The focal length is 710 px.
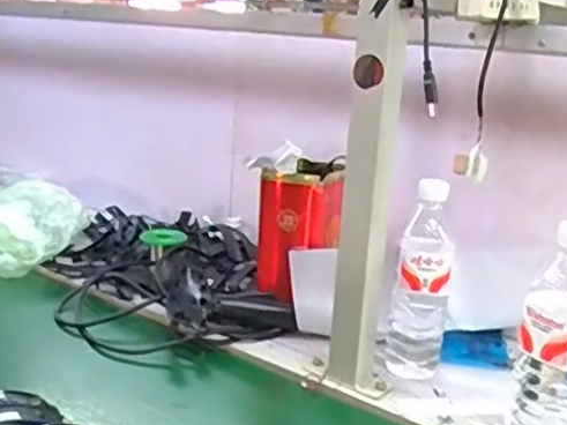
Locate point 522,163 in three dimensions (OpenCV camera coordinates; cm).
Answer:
(30.2, -6.2, 89.8)

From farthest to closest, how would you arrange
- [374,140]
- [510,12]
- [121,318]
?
[121,318], [510,12], [374,140]

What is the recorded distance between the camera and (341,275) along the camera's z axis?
2.490 feet

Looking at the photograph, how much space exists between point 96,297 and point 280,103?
1.332 ft

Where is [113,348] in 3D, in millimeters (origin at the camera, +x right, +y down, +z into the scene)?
(-208, 167, 864)

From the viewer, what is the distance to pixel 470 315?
0.938 metres

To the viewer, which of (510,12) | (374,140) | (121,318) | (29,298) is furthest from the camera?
(29,298)

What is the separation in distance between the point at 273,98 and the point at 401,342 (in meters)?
0.463

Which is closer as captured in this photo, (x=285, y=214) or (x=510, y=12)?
(x=510, y=12)

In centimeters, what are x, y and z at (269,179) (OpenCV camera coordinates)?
(-1.8, -4.3, 92.0)

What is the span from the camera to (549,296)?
0.631 meters

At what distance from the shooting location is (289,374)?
0.795 meters

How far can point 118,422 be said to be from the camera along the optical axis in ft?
2.333

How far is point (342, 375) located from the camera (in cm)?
78.2

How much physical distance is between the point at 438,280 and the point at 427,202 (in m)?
0.085

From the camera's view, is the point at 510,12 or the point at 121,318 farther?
the point at 121,318

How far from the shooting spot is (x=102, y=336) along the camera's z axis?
2.872 feet

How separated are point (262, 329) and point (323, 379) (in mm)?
133

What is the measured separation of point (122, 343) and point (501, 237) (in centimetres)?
50.4

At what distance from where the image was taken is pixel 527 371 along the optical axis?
0.677 metres

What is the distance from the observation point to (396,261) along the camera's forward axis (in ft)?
2.624

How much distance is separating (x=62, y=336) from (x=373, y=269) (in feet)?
1.334

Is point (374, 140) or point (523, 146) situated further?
point (523, 146)
